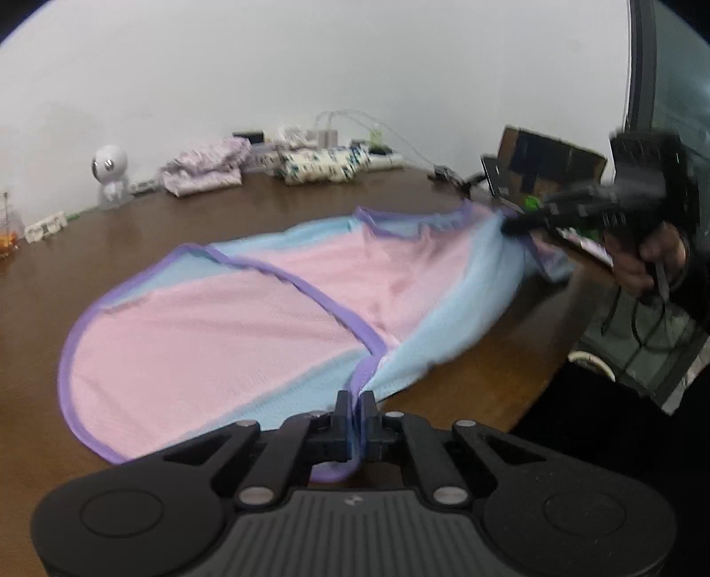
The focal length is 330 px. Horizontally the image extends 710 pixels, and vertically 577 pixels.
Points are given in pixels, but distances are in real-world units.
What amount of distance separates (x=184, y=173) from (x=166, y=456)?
0.641 m

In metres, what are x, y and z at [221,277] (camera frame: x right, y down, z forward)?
(-0.120, -0.039, 0.280)

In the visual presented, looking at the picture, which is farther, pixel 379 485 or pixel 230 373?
pixel 230 373

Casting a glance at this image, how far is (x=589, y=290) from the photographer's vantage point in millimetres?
323

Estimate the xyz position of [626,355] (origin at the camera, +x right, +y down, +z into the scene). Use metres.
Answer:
(1.246, 0.159, 1.112)

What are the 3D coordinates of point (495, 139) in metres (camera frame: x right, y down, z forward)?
(0.624, -0.794, 1.188)

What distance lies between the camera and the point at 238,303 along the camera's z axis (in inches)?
9.90

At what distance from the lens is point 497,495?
54 mm

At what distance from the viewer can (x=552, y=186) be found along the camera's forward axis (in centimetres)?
84.2

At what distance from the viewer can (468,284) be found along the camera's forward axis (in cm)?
21.1

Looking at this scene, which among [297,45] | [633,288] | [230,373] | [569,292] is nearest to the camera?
[230,373]

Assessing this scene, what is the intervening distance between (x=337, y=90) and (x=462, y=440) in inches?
36.90

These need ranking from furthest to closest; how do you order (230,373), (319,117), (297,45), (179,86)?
(319,117) → (297,45) → (179,86) → (230,373)

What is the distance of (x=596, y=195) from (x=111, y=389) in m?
0.396

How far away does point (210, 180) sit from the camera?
1.785 feet

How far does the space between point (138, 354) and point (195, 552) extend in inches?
8.05

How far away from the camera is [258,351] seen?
0.211 m

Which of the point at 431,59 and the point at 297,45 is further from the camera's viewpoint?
the point at 431,59

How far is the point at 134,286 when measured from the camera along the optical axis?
26.5 centimetres

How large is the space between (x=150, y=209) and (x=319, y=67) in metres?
0.579

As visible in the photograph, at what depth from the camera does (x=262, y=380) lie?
0.192m

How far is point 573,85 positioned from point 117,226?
1.503 meters

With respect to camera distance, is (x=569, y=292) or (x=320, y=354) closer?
(x=320, y=354)
